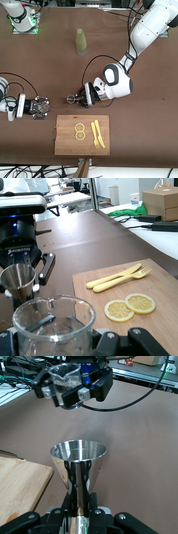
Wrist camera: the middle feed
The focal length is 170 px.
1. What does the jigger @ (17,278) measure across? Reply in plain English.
The span of the jigger @ (17,278) from edge to edge is 4.5cm.
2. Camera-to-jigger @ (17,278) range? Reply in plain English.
The distance between the lens and the jigger @ (17,278) is 24.8cm.
